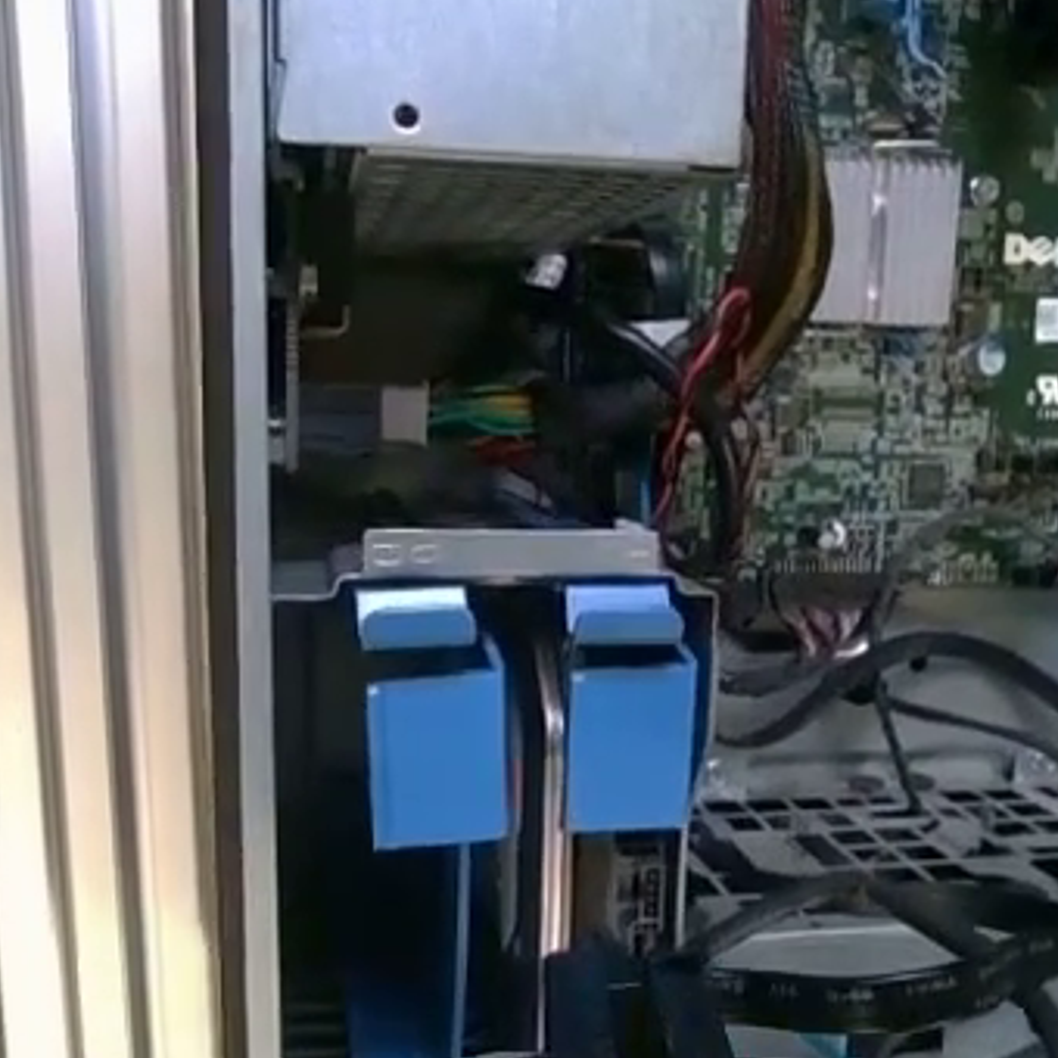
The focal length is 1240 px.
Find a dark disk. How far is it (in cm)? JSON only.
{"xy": [549, 801], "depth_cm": 19.3}
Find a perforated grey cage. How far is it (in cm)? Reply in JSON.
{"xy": [931, 832], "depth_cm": 32.4}
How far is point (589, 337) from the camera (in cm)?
25.9
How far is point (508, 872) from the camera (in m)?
0.212
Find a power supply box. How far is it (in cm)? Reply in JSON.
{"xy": [511, 4], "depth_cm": 15.6}
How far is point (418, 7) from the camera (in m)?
0.154
